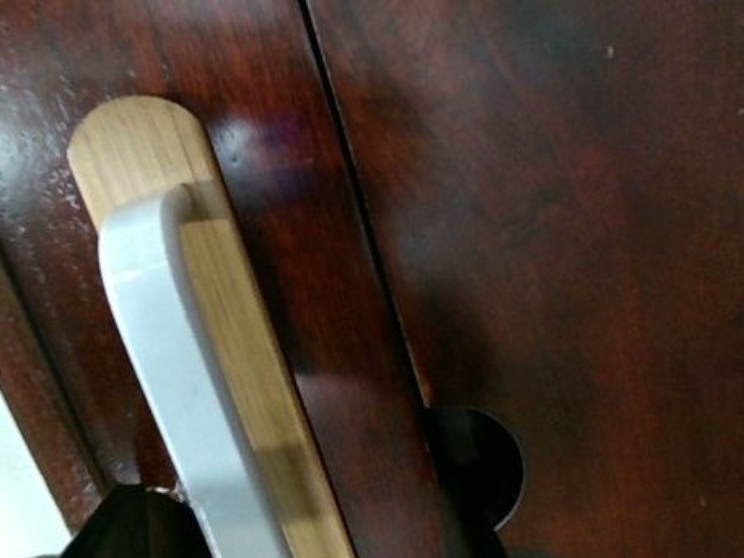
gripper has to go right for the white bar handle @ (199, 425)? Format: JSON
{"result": false}
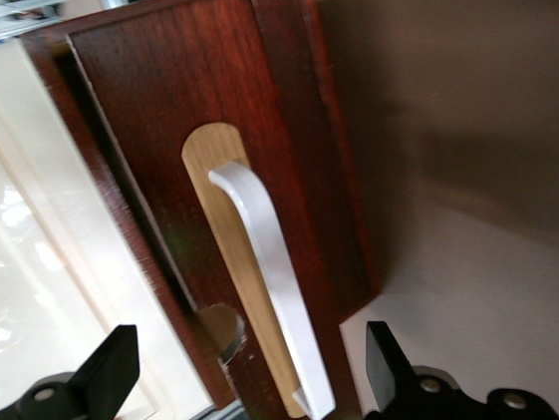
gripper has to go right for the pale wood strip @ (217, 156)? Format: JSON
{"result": false}
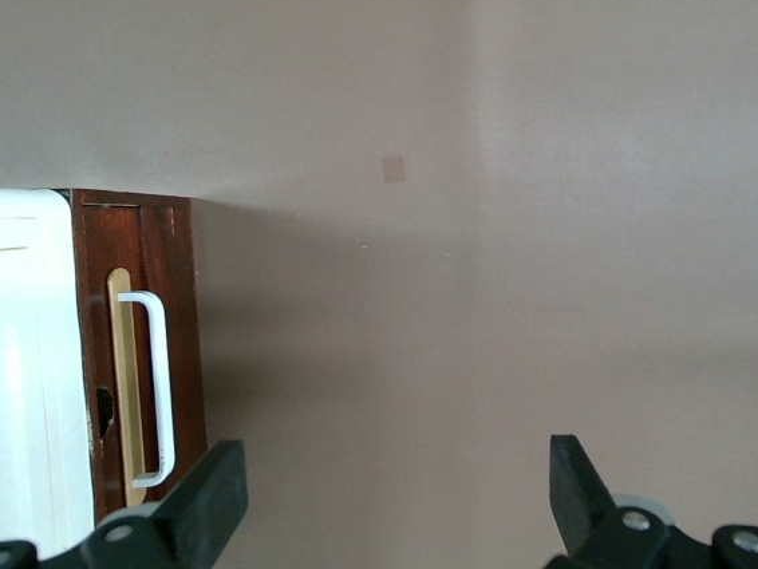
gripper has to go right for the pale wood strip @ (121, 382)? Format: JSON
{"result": false}
